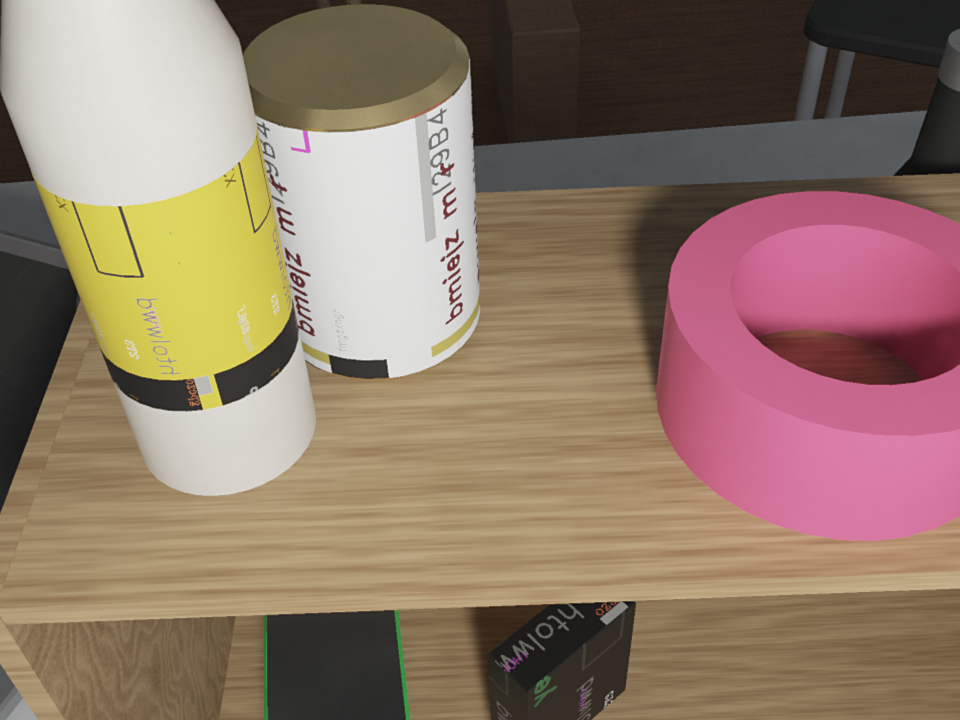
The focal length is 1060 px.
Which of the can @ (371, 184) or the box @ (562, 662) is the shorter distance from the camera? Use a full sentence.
In the depth comparison of the can @ (371, 184) and the box @ (562, 662), the closer one is the can.
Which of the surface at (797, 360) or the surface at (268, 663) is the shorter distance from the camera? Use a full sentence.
In the depth comparison of the surface at (797, 360) and the surface at (268, 663), the closer one is the surface at (797, 360).
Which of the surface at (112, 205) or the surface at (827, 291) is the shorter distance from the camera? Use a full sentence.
In the depth comparison of the surface at (112, 205) and the surface at (827, 291), the closer one is the surface at (112, 205).
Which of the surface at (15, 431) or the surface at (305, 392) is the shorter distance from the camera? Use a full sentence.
In the depth comparison of the surface at (15, 431) and the surface at (305, 392), the closer one is the surface at (305, 392).
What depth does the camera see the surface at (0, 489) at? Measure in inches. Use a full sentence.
Along the camera's viewing axis, the surface at (0, 489) is 24.0 in out.
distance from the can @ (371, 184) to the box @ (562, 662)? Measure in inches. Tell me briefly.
Straight-line distance, the can @ (371, 184) to the box @ (562, 662): 10.4 in.
